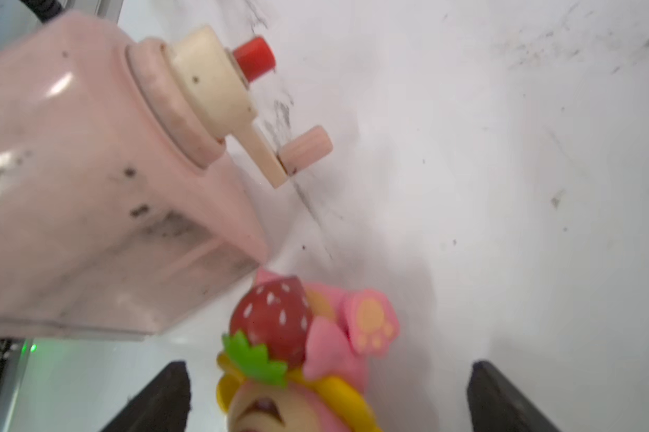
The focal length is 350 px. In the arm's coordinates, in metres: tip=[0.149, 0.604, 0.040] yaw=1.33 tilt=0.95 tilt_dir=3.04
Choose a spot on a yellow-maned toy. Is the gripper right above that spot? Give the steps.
Yellow-maned toy: pixel (298, 425)
Going straight down, the gripper lands at: (321, 380)
Offset right in the image: about -0.003 m
Offset up in the image: about -0.009 m
Image right, in the arm's axes = (cos(yaw), sin(yaw)) = (cos(1.33), sin(1.33)) = (0.238, 0.971)
Image up, in the arm's axes = (-sin(yaw), cos(yaw)) = (-0.971, 0.238)
Move = offset right * image right + offset up * image up = -0.003 * (0.238, 0.971) + (-0.009) * (-0.971, 0.238) = (0.008, -0.005) m
Target = tip + move = (0.149, 0.604) + (0.008, -0.005) = (0.157, 0.599) m
Distance to move = sqrt(0.008^2 + (-0.005)^2) = 0.009 m
Lined up (within 0.02 m)? 0.009 < 0.02, so yes
